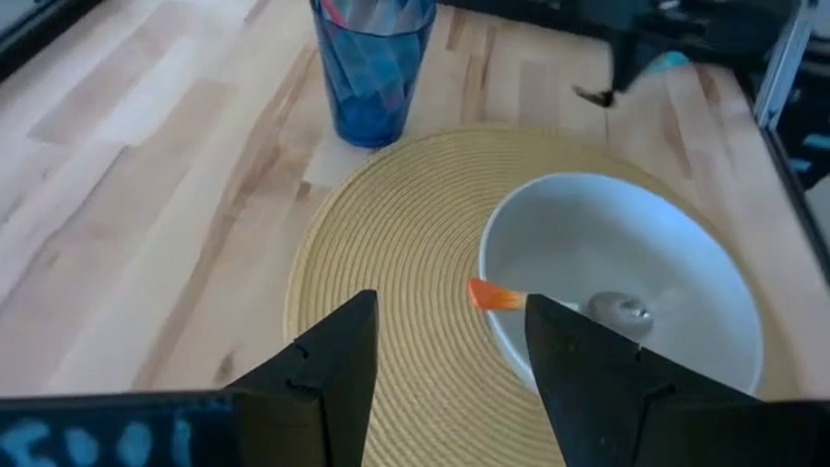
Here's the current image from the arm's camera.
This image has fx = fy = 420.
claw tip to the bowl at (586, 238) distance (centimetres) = 24.1
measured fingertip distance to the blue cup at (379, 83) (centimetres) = 24.4
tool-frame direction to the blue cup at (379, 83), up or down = up
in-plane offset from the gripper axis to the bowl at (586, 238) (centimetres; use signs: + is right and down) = 11.7, 5.4
